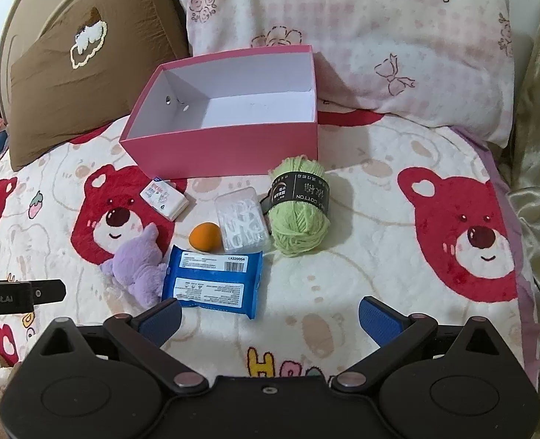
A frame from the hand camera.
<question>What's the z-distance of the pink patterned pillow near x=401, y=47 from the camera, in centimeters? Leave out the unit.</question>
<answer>35.6</answer>
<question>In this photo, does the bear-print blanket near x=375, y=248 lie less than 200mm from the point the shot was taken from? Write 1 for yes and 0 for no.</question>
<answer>0</answer>
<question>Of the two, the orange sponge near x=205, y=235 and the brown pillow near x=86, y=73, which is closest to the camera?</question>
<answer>orange sponge</answer>
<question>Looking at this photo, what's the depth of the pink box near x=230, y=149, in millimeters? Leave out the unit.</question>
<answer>365</answer>
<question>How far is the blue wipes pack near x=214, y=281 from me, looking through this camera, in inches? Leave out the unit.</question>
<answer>12.8</answer>
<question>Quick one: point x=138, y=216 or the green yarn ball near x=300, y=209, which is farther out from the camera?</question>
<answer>point x=138, y=216</answer>
